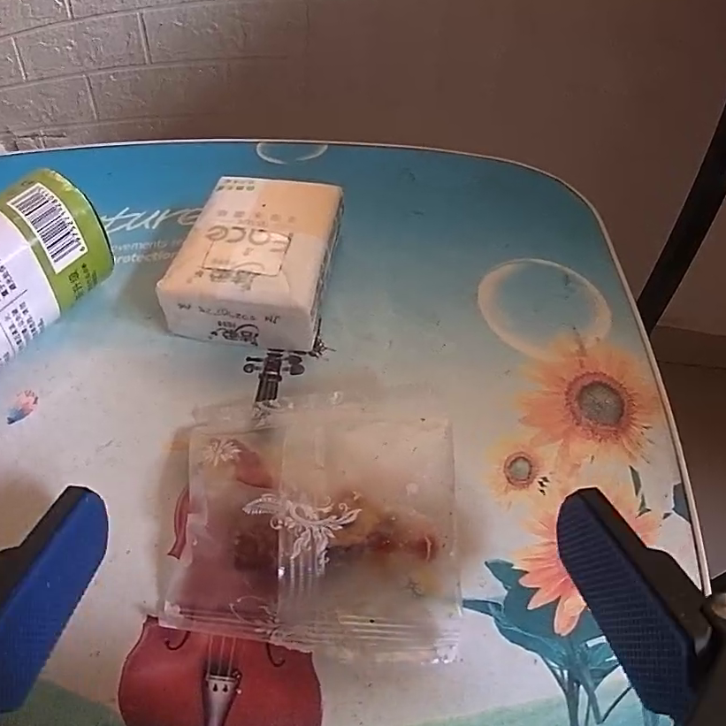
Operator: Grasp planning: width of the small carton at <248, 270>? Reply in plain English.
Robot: I'd put it at 1.9 in.
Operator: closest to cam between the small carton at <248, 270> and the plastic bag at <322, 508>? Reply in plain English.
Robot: The plastic bag, by the look of it.
